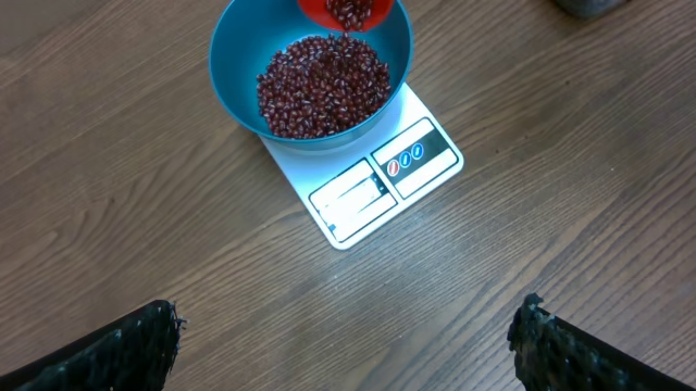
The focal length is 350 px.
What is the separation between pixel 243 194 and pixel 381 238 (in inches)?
5.93

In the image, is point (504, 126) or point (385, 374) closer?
point (385, 374)

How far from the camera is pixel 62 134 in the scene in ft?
1.348

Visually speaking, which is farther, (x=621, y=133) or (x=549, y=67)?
(x=549, y=67)

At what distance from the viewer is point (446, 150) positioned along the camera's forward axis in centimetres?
34.3

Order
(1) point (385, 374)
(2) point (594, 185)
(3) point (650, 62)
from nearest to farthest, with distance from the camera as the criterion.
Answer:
(1) point (385, 374)
(2) point (594, 185)
(3) point (650, 62)

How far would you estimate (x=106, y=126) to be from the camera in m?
0.407

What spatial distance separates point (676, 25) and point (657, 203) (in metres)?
0.200

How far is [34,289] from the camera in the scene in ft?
1.203

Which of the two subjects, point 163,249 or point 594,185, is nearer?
point 594,185

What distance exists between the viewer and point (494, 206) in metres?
0.343

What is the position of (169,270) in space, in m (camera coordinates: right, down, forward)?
(-0.184, 0.076, 0.358)

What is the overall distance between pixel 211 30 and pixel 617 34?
45.8 cm

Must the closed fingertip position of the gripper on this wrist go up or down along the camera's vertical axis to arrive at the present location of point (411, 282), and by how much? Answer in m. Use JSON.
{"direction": "down", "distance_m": 0.048}

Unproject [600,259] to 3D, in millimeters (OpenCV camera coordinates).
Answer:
(232, 58, 322)

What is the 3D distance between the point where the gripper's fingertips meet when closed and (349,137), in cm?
21.5

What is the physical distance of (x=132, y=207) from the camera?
379mm

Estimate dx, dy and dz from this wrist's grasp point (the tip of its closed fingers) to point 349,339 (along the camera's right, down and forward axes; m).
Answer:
(0.001, 0.098, 0.231)

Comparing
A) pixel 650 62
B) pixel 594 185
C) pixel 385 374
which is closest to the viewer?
pixel 385 374

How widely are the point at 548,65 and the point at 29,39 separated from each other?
63.0 centimetres

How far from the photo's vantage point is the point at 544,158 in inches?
13.77

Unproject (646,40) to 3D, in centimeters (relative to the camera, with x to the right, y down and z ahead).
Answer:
(31.4, -16.5, 37.0)

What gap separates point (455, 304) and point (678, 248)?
20.9 cm

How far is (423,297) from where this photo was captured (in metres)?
0.329

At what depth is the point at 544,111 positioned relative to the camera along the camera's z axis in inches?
14.23

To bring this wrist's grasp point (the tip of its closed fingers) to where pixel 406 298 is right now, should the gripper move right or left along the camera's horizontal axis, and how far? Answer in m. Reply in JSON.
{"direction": "right", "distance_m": 0.054}

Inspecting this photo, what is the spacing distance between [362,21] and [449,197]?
0.590ft
